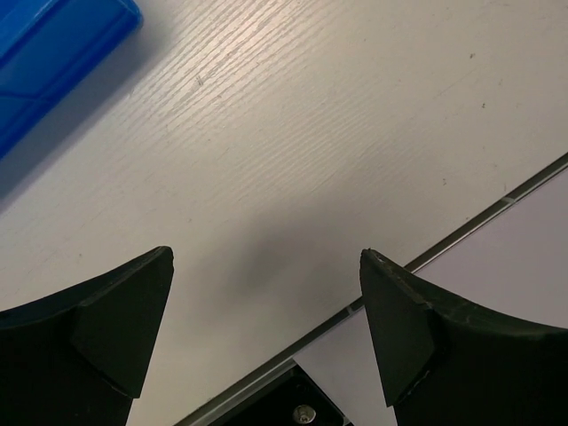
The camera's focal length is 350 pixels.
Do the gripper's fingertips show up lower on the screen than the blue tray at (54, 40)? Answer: Yep
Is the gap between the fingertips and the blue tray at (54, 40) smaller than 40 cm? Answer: Yep
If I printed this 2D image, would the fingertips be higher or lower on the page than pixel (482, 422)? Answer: Higher
